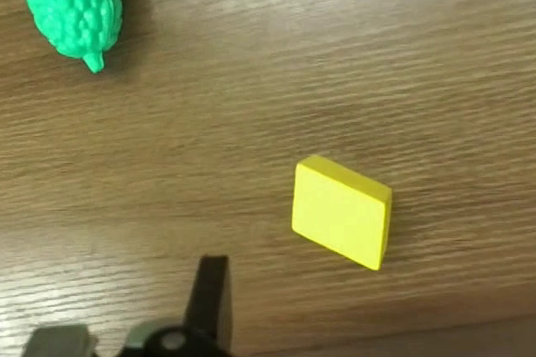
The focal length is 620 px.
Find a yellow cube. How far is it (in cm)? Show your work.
Position in the image: (340, 200)
Edges: (294, 189), (387, 231)
Size in the image = √((387 - 294)² + (231 - 189)²) = 102 px
Physical size ≈ 4.8 cm
Depth = focal length × physical size / size in the image = 620 × 4.8 / 102 = 29.2 cm
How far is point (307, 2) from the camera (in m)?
0.284
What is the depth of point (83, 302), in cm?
34.7
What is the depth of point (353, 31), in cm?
28.2
